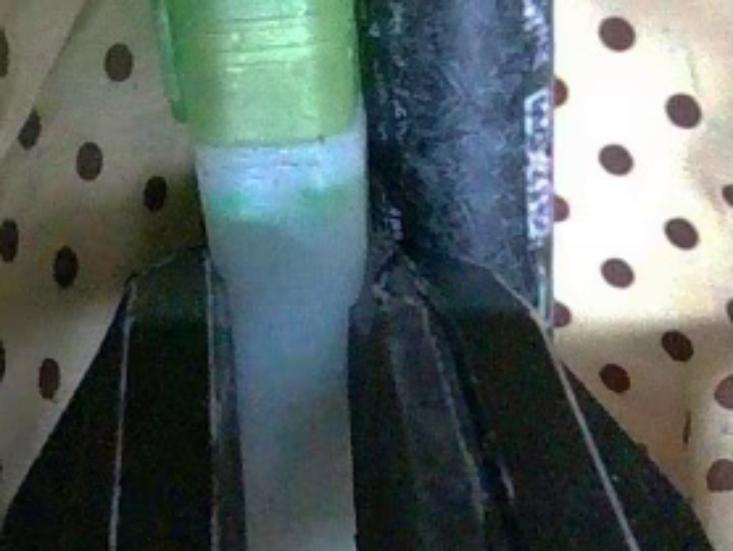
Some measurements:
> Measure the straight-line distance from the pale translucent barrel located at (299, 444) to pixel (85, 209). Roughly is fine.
I get 3 cm.
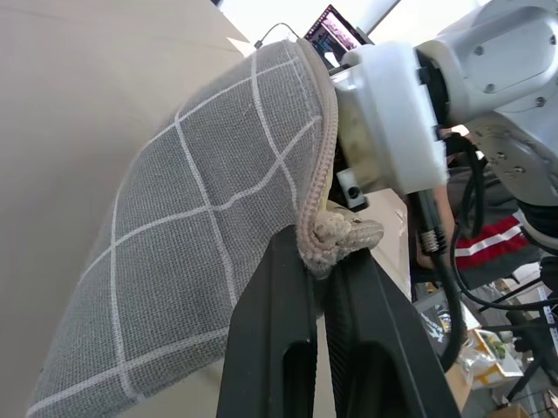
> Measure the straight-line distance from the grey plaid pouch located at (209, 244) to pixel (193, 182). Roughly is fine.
I get 3 cm.
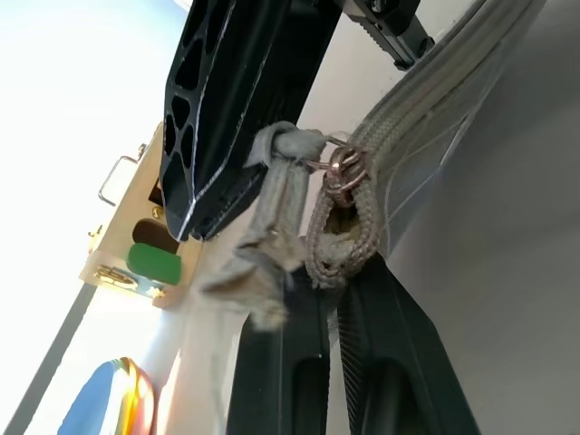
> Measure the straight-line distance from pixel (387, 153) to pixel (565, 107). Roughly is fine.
I get 11 cm.
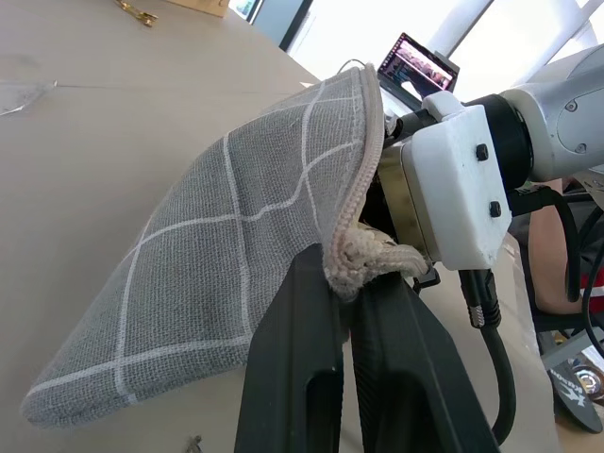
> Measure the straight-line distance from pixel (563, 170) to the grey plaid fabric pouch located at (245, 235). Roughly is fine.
I get 14 cm.
